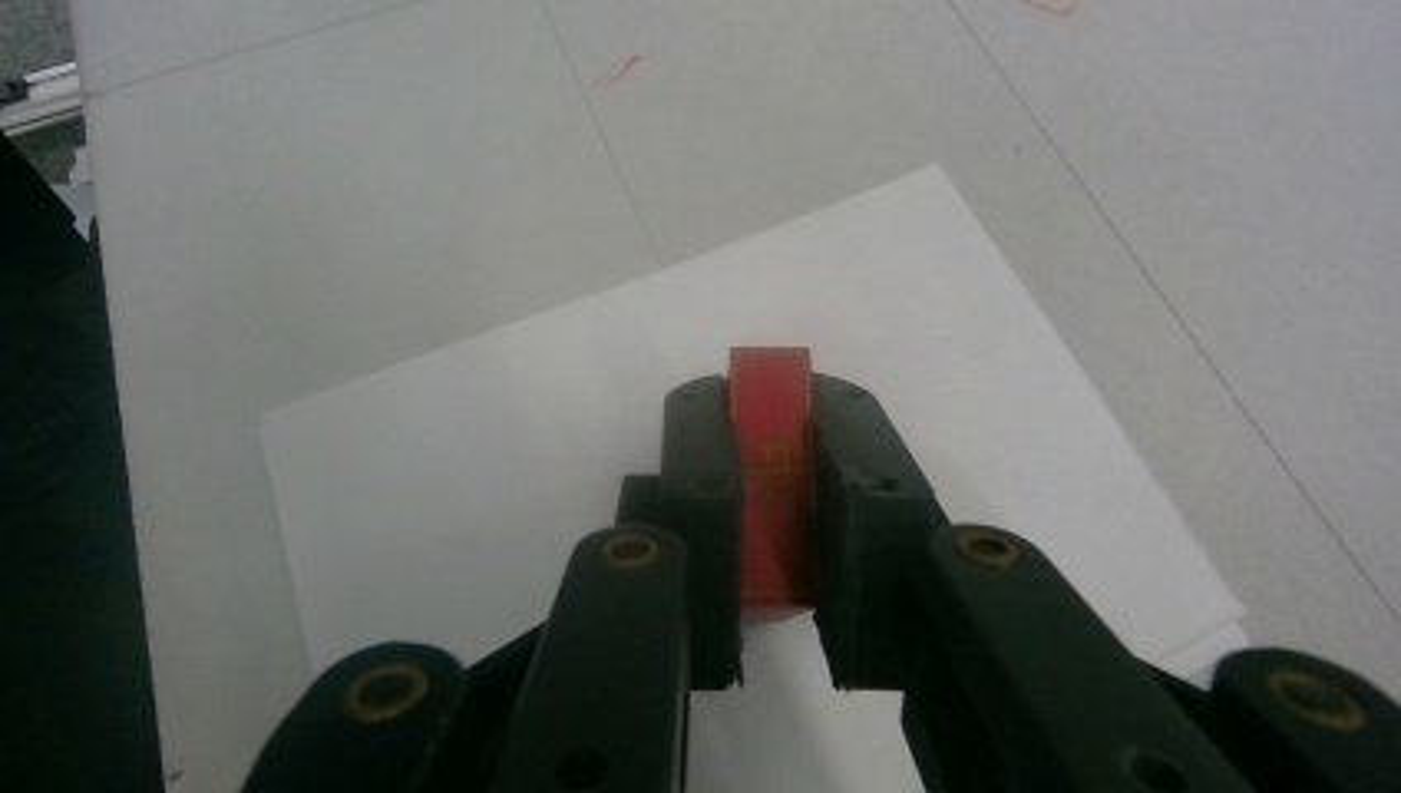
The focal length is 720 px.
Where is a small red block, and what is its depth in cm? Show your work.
Pixel: (771, 474)
Edges: (769, 347), (776, 608)
Apparent size = √((776 - 769)² + (608 - 347)²) = 261 px
True size ≈ 3.4 cm
Depth = focal length × true size / apparent size = 720 × 3.4 / 261 = 9.4 cm
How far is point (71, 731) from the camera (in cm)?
14.2
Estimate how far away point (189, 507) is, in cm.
12.9
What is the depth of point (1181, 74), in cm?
16.6
